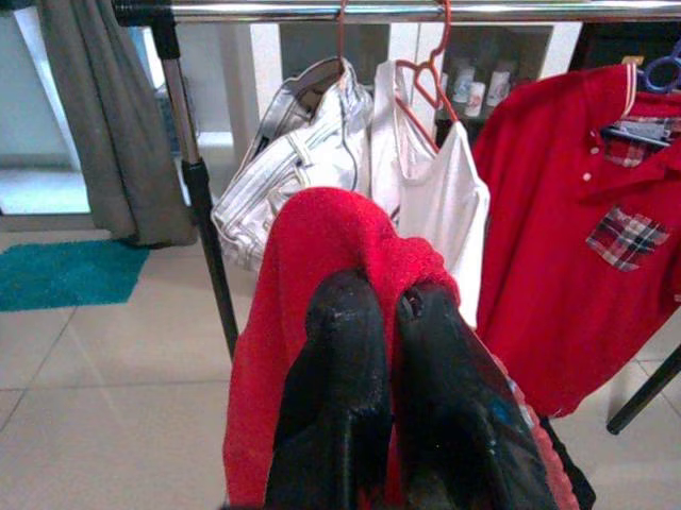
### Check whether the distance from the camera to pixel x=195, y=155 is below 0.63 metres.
Yes

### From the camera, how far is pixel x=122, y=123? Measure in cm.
Roughly 117.9 centimetres from the viewpoint.

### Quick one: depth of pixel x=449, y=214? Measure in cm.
Depth: 46.9 centimetres.

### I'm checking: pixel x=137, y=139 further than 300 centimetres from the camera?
No

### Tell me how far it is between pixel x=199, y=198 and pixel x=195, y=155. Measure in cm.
They're about 5.1 centimetres apart.

